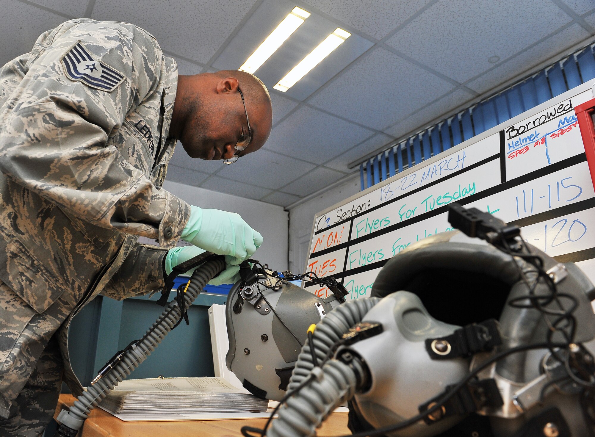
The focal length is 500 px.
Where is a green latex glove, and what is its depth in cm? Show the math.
Position in the image: (221, 234)
Opposite edges: (188, 221), (257, 247)
Apparent size = √((257 - 188)² + (247 - 221)²) = 74 px
Real size ≈ 12.9 cm
Distance = focal length × real size / apparent size = 500 × 12.9 / 74 = 87.2 cm
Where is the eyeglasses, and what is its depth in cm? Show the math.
Position in the image: (242, 136)
Opposite edges: (234, 162), (239, 87)
Apparent size = √((239 - 234)² + (162 - 87)²) = 75 px
Real size ≈ 16.4 cm
Distance = focal length × real size / apparent size = 500 × 16.4 / 75 = 109.3 cm
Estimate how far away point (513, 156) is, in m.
1.187
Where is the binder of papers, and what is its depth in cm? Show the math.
Position in the image: (182, 400)
Opposite edges: (103, 399), (266, 402)
Apparent size = √((266 - 103)² + (402 - 399)²) = 163 px
Real size ≈ 26.4 cm
Distance = focal length × real size / apparent size = 500 × 26.4 / 163 = 81.0 cm
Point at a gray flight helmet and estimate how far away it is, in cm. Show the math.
Position in the image: (269, 328)
Opposite edges: (251, 393), (286, 272)
Apparent size = √((286 - 251)² + (393 - 272)²) = 126 px
Real size ≈ 21.9 cm
Distance = focal length × real size / apparent size = 500 × 21.9 / 126 = 86.9 cm
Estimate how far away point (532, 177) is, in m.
1.110
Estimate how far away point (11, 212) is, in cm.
74.1
